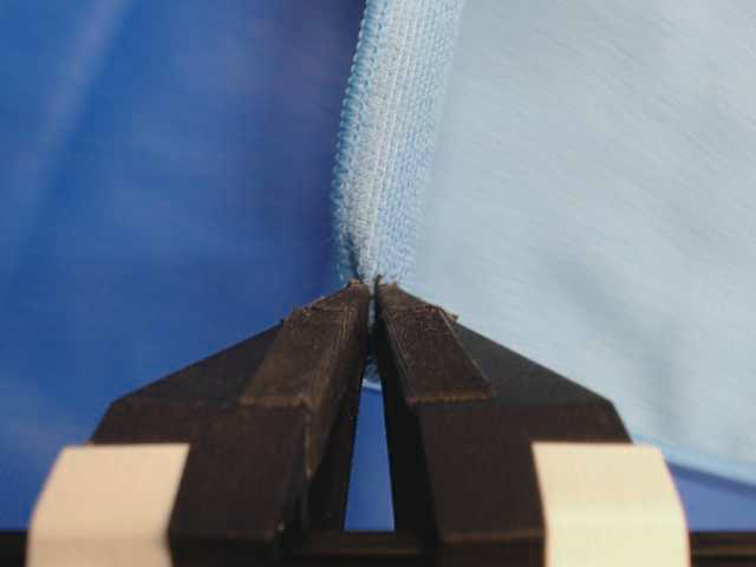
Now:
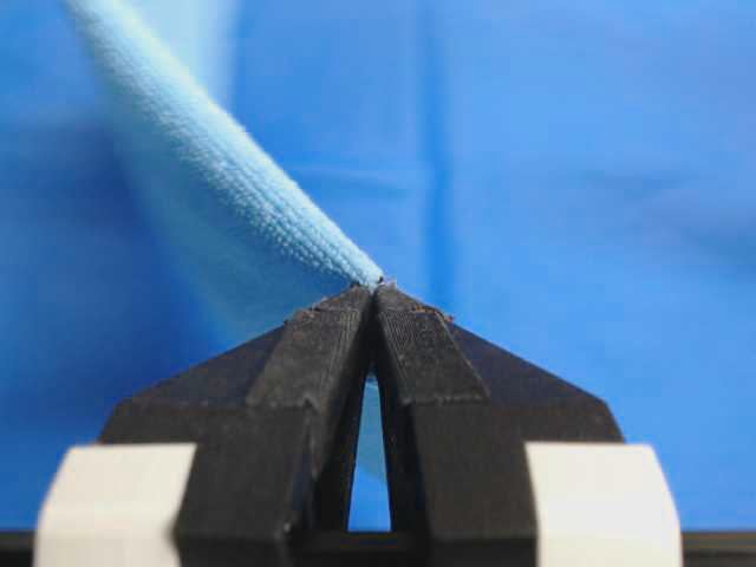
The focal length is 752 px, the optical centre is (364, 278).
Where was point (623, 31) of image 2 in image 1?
out of view
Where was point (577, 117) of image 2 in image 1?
out of view
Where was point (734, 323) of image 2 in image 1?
out of view
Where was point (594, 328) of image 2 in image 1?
out of view
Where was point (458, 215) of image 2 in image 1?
out of view
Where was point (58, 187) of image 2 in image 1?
out of view
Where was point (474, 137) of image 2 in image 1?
out of view
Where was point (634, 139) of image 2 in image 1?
out of view
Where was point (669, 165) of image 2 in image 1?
out of view
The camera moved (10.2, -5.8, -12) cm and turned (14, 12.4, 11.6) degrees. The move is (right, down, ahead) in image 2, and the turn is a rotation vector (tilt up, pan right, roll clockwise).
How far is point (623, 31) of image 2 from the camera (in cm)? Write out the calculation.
Same point in image 1: out of view, so can't triangulate
Estimated depth ≈ 47.4 cm
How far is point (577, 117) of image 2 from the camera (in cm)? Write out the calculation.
Same point in image 1: out of view, so can't triangulate
Estimated depth ≈ 43.9 cm
